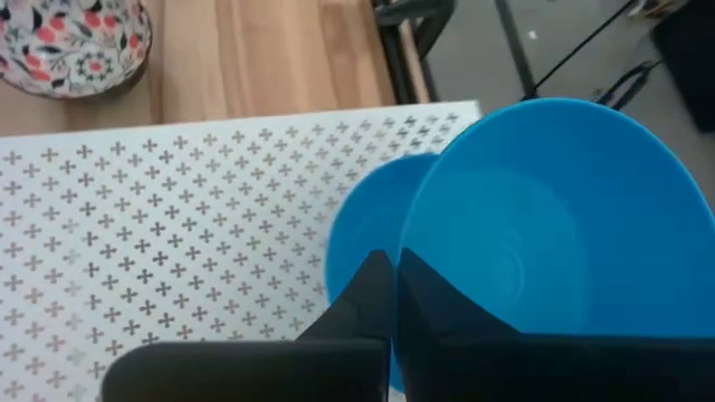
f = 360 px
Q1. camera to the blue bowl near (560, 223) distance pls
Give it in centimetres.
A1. Looks like 15.1 centimetres.

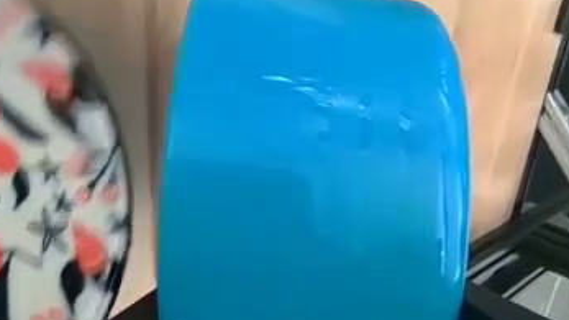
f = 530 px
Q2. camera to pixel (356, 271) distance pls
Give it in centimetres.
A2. Looks like 7.8 centimetres.

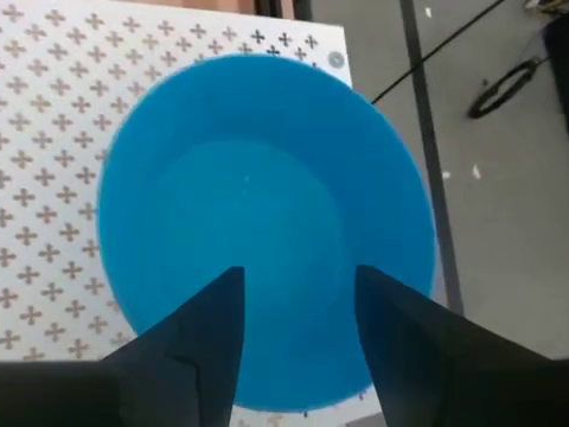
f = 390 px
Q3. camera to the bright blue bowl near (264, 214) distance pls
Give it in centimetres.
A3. Looks like 17.7 centimetres.

